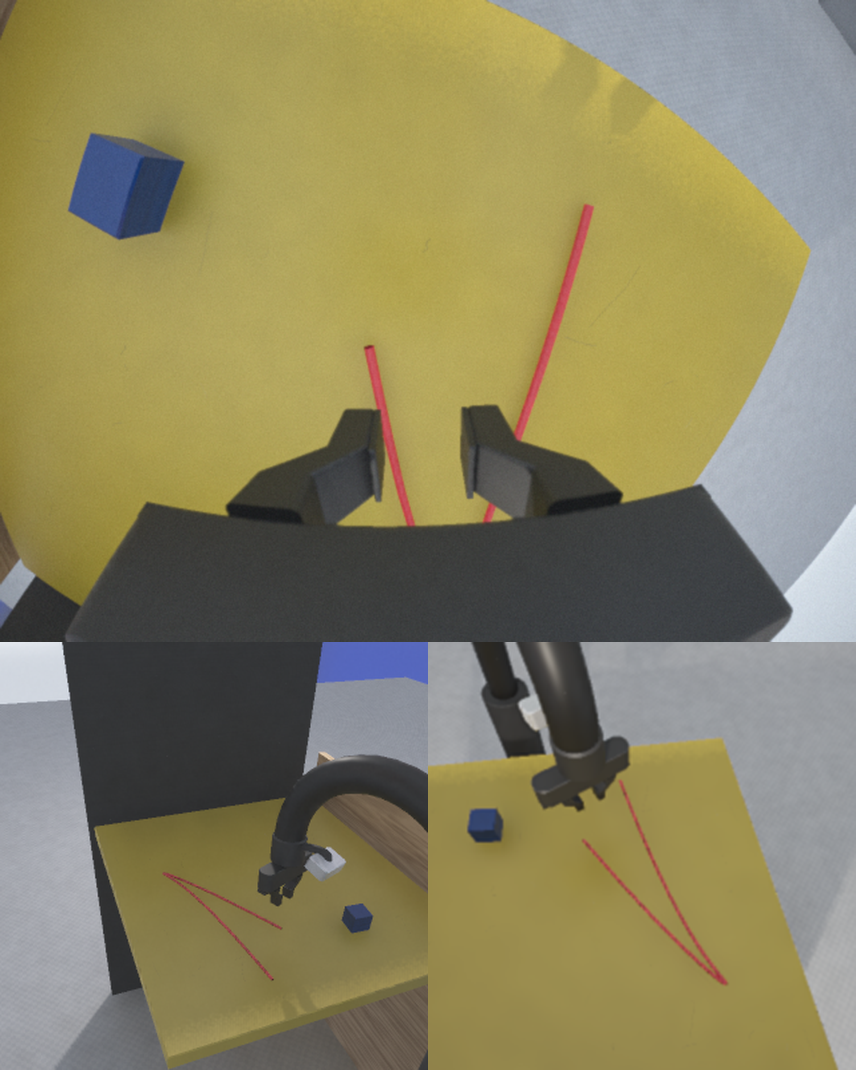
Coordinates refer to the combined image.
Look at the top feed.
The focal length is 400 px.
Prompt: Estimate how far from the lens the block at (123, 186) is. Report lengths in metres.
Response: ~0.131 metres

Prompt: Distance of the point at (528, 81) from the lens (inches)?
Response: ~6.6 inches

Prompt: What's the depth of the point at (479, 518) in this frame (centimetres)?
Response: ~24.4 centimetres

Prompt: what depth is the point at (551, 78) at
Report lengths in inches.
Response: ~6.6 inches

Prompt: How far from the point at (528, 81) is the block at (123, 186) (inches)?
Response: ~7.8 inches

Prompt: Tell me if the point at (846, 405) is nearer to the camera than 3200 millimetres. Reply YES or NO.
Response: YES

